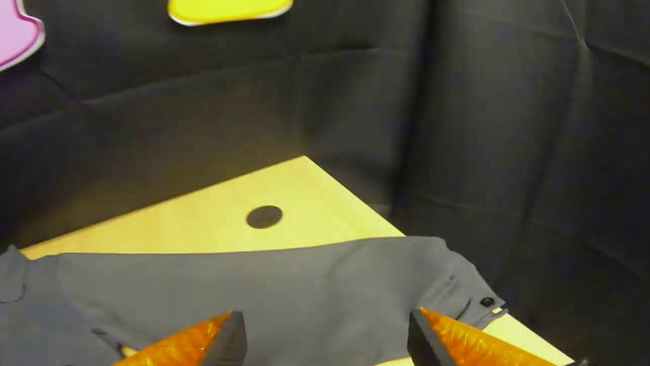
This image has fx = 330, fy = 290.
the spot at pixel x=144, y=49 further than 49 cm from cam No
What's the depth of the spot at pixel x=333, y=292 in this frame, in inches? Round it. About 13 in from the camera.
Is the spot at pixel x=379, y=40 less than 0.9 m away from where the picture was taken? Yes
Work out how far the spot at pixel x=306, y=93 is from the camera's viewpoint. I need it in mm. About 494 mm.
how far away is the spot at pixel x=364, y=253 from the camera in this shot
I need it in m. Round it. The camera is 0.36 m from the spot at pixel x=364, y=253.
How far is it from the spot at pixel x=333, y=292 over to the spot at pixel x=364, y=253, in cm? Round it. I'd say 7 cm.
